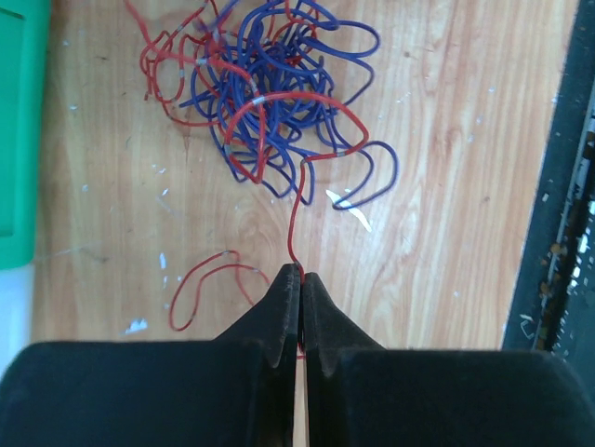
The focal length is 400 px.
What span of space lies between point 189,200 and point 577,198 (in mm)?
234

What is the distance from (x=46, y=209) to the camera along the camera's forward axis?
0.209 meters

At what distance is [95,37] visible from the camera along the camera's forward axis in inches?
7.58

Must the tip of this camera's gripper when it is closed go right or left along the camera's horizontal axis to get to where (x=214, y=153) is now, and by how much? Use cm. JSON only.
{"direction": "left", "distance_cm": 4.5}

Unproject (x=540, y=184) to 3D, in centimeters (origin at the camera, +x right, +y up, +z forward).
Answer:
(14.9, 2.4, 24.3)

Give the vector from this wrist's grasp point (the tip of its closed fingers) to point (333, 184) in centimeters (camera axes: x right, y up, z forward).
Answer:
(1.8, 4.1, 7.1)

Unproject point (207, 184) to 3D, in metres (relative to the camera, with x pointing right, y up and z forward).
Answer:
(-0.047, 0.020, 0.214)

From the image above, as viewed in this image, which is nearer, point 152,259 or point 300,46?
point 300,46

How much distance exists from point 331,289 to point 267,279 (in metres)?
0.038

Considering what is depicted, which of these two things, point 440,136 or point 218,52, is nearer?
point 218,52

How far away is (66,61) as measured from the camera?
194 millimetres

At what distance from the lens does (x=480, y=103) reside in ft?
0.714

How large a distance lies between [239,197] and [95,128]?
0.079 metres

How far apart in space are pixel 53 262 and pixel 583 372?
339mm

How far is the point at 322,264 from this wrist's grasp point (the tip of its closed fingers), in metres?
0.082

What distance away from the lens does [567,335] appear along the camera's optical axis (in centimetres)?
26.0

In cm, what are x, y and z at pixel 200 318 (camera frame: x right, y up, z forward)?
(-5.6, -5.5, 23.1)

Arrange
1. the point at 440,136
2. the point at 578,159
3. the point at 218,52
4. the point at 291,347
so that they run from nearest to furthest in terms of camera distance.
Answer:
the point at 291,347 < the point at 218,52 < the point at 440,136 < the point at 578,159

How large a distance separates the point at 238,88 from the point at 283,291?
106mm

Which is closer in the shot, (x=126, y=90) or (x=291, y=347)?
(x=291, y=347)

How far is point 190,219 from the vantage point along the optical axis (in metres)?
0.217

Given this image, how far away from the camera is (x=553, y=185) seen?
9.60 inches

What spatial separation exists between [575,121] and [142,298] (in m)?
0.272

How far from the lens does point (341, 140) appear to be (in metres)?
0.214

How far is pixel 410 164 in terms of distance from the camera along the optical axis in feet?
0.727

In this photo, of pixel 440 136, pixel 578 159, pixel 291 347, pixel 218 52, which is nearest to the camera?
pixel 291 347

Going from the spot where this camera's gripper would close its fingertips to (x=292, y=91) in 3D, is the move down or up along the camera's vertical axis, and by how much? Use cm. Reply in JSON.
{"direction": "up", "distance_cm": 8.1}
